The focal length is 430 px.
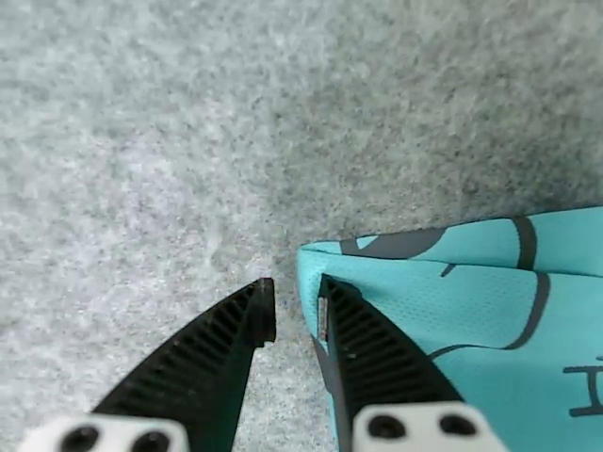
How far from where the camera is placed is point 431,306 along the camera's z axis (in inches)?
4.84

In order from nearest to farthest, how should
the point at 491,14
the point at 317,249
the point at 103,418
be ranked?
1. the point at 103,418
2. the point at 491,14
3. the point at 317,249

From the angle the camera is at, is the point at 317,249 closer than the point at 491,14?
No

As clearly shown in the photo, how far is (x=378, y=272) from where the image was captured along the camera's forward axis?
123 mm

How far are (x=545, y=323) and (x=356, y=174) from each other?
2.68 inches

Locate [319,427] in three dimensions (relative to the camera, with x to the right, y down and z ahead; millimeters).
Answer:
(11, 78, 164)

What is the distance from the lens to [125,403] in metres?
0.08

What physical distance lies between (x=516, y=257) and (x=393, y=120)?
51 millimetres

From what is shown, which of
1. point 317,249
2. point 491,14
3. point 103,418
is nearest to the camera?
point 103,418

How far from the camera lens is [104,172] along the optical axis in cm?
11.8

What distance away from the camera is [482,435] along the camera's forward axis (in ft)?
0.23

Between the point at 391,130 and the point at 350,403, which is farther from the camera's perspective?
the point at 391,130

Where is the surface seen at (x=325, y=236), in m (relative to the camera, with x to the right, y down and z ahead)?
(0.010, 0.004, 0.127)

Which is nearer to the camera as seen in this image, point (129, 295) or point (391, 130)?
point (391, 130)

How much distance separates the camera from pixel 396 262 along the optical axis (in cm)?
12.2

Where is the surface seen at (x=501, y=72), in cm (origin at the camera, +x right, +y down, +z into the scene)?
(5.2, -3.7, 10.6)

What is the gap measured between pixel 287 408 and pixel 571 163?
123mm

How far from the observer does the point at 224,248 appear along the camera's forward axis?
0.13 metres

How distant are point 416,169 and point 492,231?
2.7 centimetres

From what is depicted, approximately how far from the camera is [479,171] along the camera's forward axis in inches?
4.65

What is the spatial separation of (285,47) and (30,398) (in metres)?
0.15

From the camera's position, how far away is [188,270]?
0.433 feet

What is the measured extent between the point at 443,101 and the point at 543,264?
0.174ft
